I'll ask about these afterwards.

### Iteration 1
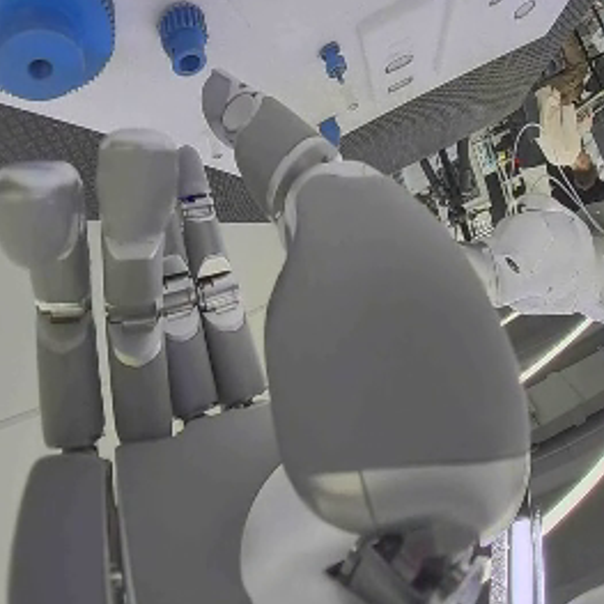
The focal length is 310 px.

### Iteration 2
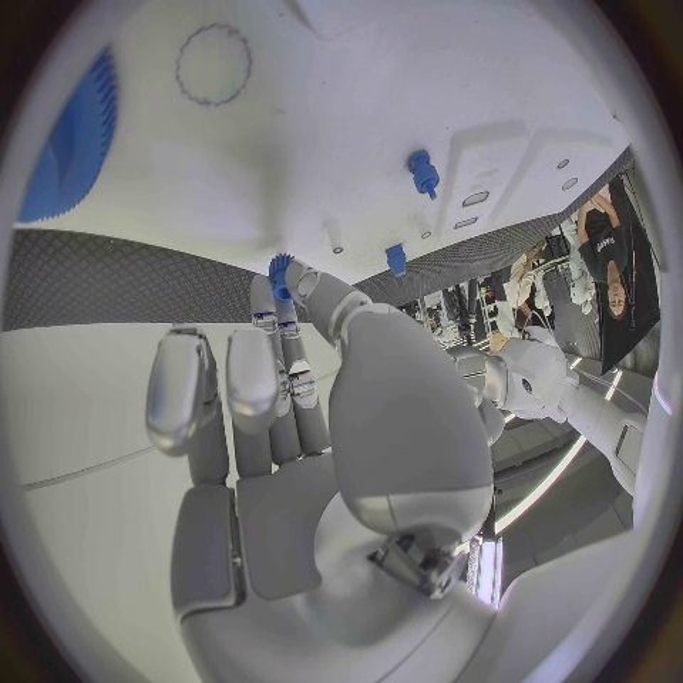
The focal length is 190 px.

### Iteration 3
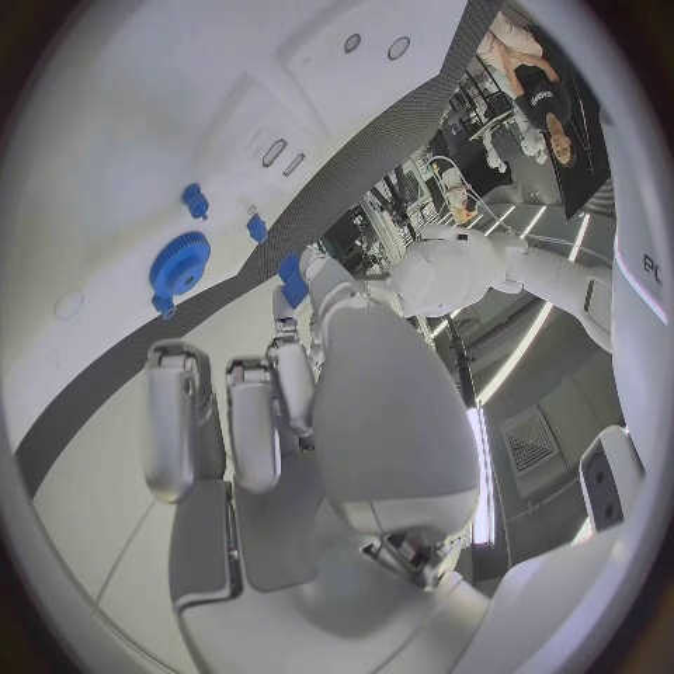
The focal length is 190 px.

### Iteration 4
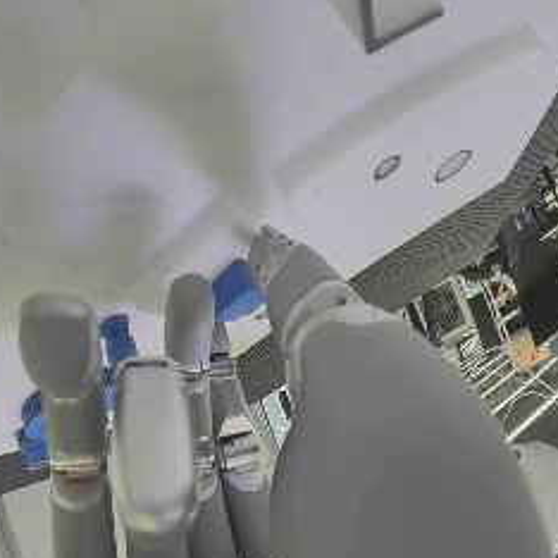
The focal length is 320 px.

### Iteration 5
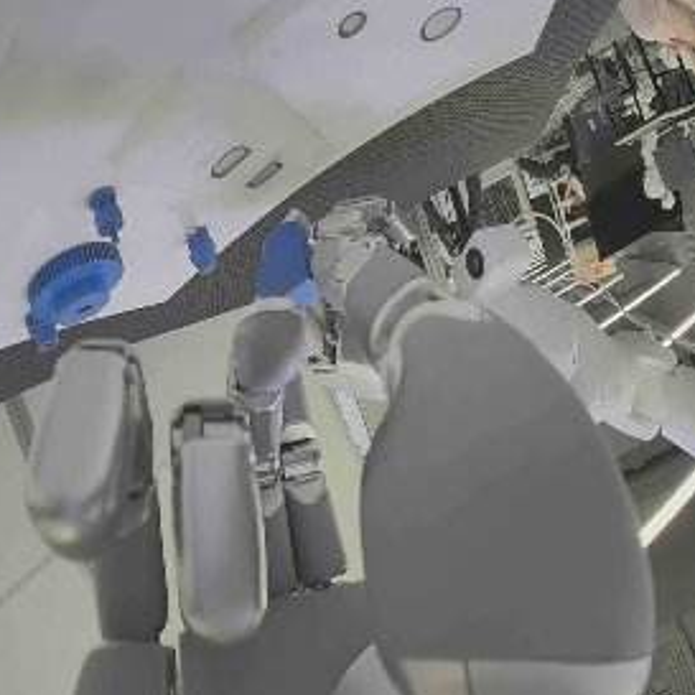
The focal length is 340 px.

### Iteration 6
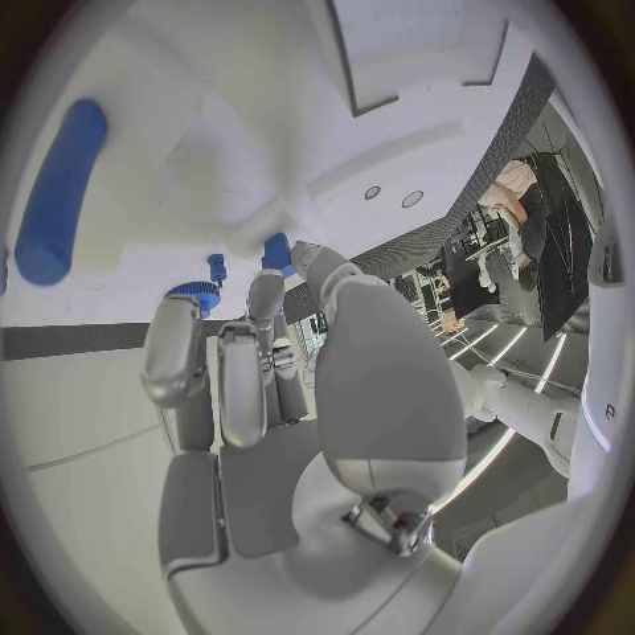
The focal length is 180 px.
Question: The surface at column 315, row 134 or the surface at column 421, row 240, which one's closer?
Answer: The surface at column 315, row 134

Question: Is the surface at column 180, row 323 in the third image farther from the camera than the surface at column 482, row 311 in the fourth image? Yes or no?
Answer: No

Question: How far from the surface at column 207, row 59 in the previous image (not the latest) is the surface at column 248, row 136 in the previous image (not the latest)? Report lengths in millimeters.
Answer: About 54 millimetres

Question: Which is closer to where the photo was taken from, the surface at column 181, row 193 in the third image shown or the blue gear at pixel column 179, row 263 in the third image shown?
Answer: The surface at column 181, row 193 in the third image shown

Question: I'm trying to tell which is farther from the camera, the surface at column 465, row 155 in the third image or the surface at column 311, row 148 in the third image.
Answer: The surface at column 465, row 155 in the third image

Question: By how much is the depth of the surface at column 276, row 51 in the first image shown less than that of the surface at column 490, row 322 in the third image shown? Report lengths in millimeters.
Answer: 2486 millimetres

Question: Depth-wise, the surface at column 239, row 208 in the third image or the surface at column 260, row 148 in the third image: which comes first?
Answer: The surface at column 260, row 148 in the third image

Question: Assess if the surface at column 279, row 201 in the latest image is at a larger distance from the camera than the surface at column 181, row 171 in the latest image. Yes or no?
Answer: Yes

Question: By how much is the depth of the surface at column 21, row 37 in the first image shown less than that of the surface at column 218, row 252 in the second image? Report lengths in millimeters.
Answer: 61 millimetres

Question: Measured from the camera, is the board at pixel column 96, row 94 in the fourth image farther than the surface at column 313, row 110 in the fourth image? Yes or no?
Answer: No

